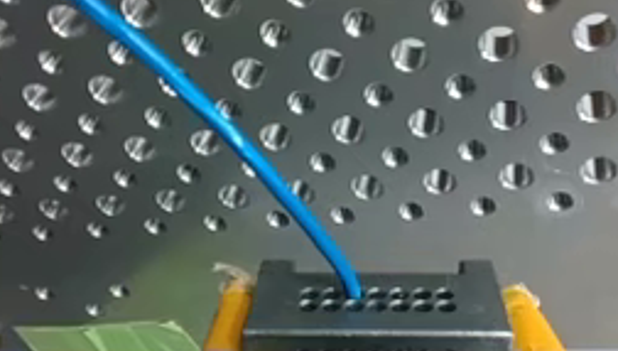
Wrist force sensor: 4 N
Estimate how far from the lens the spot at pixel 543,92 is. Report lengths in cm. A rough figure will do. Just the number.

17

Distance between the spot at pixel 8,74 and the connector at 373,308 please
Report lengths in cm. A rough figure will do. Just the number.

12

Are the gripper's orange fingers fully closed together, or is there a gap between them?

There's a gap between them

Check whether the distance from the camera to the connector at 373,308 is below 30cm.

yes

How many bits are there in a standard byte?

Eight bits

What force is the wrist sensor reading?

The wrist force sensor is reading 4 N.

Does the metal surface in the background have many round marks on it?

Yes, the metal surface has many round marks on it.

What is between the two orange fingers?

A black block with rows of holes

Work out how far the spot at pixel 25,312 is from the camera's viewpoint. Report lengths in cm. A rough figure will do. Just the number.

28

